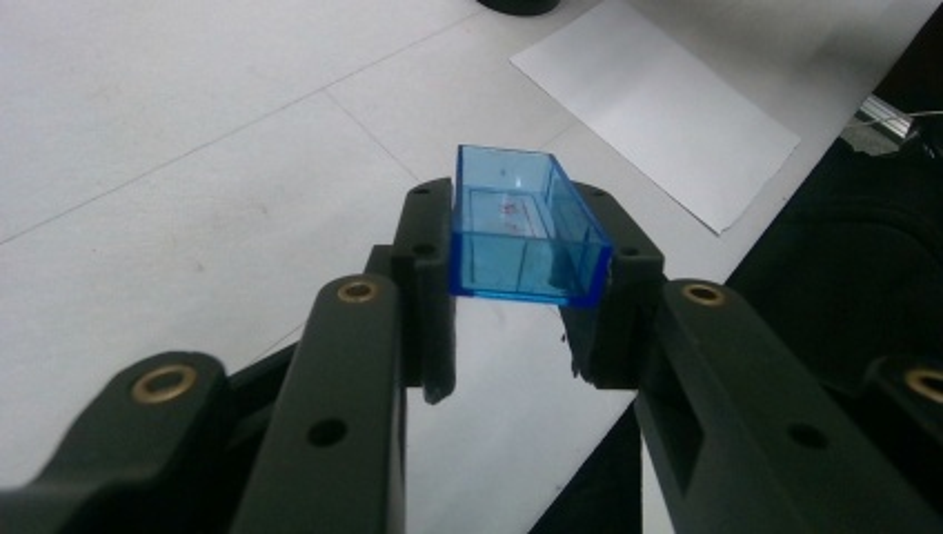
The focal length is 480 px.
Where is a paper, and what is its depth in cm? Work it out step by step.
Pixel: (639, 90)
Edge pixels: (567, 27), (759, 187)
Size in pixels = √((759 - 567)² + (187 - 27)²) = 250 px
Physical size ≈ 14.4 cm
Distance = focal length × physical size / size in pixels = 480 × 14.4 / 250 = 27.6 cm
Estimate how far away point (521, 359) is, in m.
0.19
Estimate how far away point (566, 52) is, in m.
0.28
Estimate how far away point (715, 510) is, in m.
0.06
